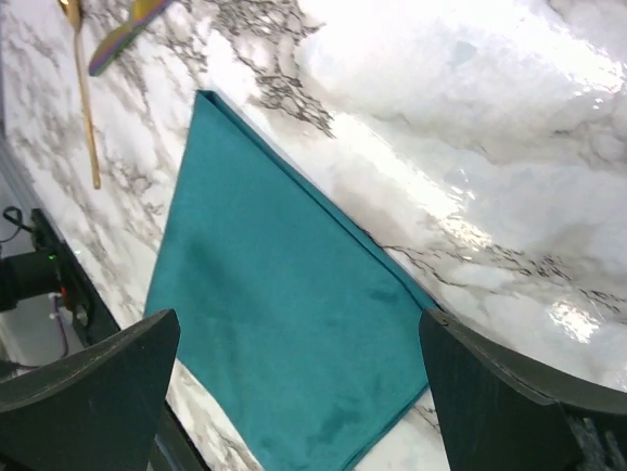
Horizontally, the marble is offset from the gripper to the right.
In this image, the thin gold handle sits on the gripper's left.
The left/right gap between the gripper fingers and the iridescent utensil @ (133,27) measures 14 centimetres to the left.
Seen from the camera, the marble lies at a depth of 19 centimetres.
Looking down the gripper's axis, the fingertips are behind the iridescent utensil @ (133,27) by 29 centimetres.
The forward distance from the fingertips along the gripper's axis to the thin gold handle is 36 centimetres.
